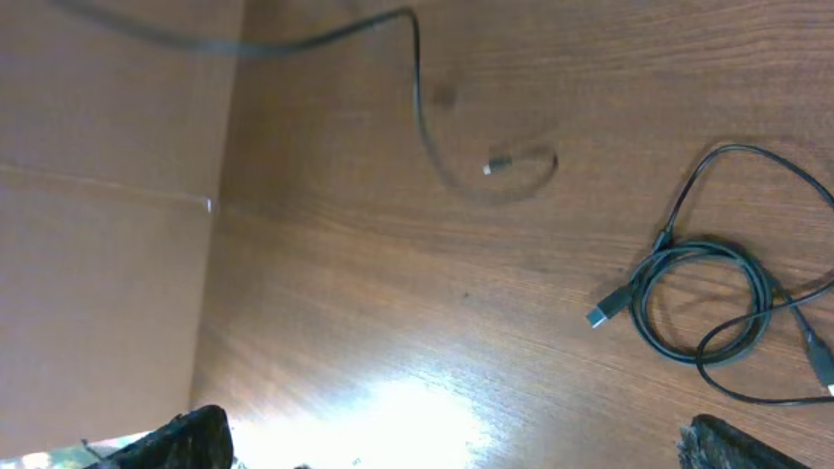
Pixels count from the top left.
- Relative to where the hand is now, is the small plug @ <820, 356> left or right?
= right
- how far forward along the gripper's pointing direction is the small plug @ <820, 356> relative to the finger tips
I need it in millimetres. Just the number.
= 167
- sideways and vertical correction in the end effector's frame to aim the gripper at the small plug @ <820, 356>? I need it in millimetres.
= right 218 and down 100
